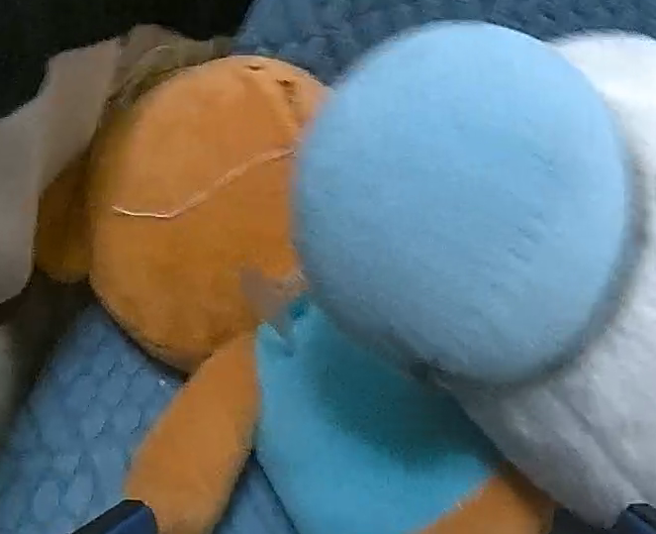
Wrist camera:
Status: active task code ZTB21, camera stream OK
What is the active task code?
ZTB21

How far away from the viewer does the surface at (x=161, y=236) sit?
approximately 22.7 centimeters

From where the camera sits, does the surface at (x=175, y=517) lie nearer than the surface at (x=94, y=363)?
yes

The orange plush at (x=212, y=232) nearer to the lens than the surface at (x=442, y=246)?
no

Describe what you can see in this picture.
An orange stuffed toy with a turquoise body lies on a textured blue surface. A round light blue object, attached to or resting against something soft and white, covers part of it on the right. Something pale and beige shows at the left edge, and dark gripper tips are just visible in the bottom corners.

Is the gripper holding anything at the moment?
It doesn't appear to be holding anything, as only its dark tips show in the bottom corners, set wide apart.

